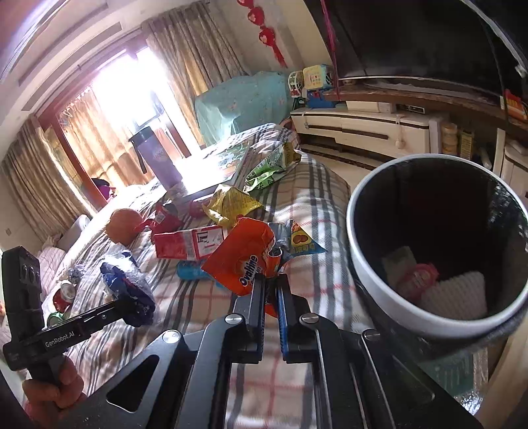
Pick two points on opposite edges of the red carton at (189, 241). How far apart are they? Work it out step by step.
Real size ≈ 3.3 cm
Edge pixels: (188, 229), (193, 261)
Apparent size = √((193 - 188)² + (261 - 229)²) = 32 px
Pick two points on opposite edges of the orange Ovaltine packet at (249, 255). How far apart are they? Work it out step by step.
Real size ≈ 4.8 cm
Edge pixels: (224, 286), (271, 229)
Apparent size = √((271 - 224)² + (286 - 229)²) = 74 px
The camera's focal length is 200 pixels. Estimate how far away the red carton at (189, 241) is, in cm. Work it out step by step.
Depth = focal length · real size / apparent size = 200 · 3.3 / 32 = 20.6 cm
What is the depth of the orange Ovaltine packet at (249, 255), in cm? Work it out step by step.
Depth = focal length · real size / apparent size = 200 · 4.8 / 74 = 13.0 cm
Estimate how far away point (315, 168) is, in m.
0.310
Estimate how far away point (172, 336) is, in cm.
6.4
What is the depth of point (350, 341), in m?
0.068
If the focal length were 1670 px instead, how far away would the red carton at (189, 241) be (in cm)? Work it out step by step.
Depth = focal length · real size / apparent size = 1670 · 3.3 / 32 = 172.2 cm
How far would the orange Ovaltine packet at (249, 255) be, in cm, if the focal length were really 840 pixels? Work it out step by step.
Depth = focal length · real size / apparent size = 840 · 4.8 / 74 = 54.5 cm
